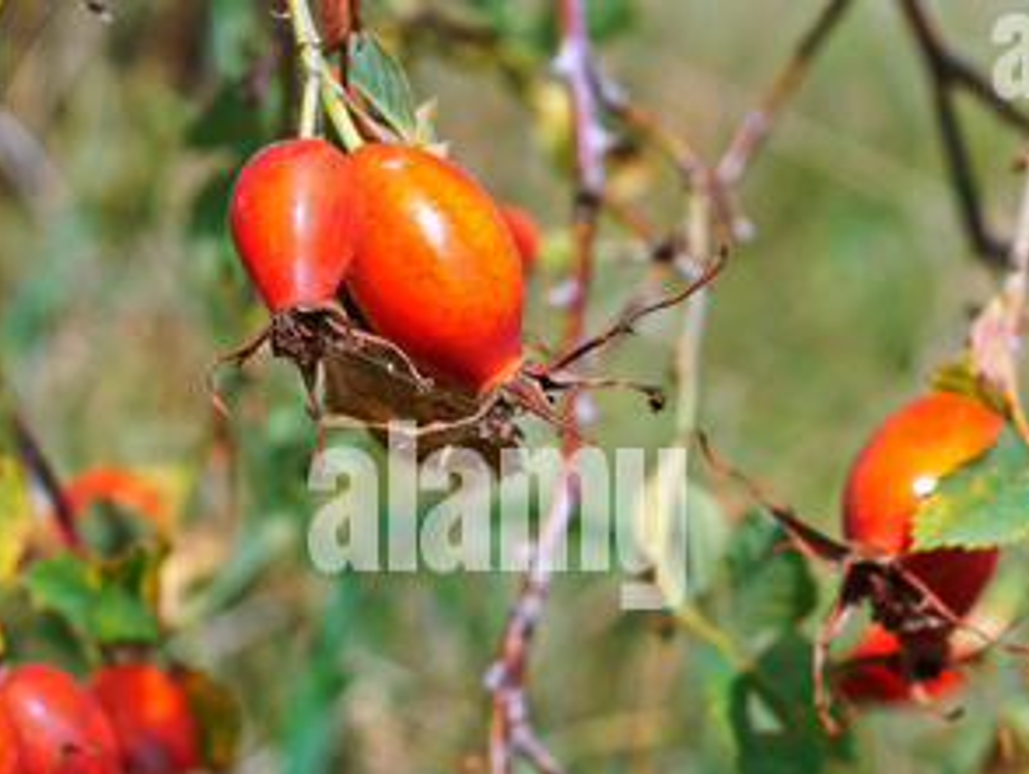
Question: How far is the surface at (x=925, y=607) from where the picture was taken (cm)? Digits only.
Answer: 21.2

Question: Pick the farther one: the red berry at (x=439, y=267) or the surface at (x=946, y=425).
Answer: surface at (x=946, y=425)

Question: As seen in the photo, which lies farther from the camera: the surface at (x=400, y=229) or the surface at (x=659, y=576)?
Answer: surface at (x=659, y=576)

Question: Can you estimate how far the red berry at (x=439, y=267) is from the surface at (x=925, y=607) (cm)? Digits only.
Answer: 6.0

